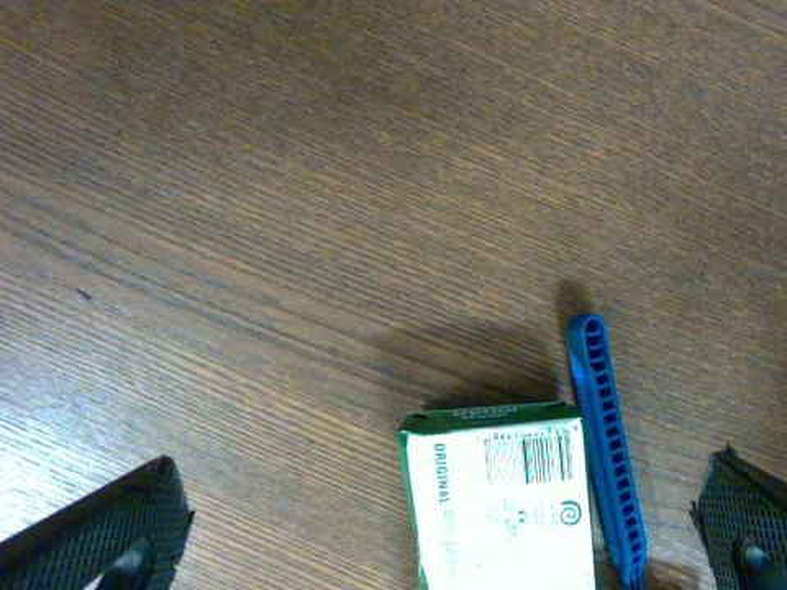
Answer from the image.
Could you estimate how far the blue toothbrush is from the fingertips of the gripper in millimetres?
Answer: 94 millimetres
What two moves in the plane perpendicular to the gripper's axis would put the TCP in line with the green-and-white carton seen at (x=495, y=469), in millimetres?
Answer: right: 15 millimetres and down: 41 millimetres
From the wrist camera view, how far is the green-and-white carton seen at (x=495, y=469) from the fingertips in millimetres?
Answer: 63 millimetres
